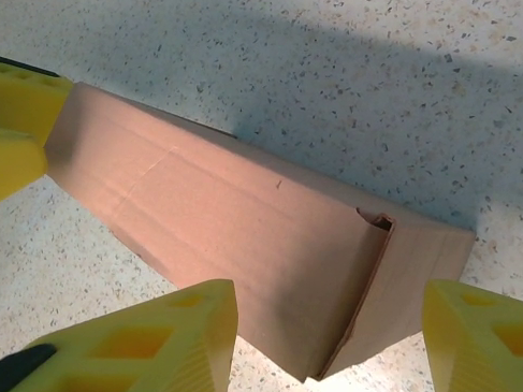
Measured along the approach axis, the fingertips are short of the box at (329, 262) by 7 mm.
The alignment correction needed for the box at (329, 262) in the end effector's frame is 0 mm to the right and 4 mm up.
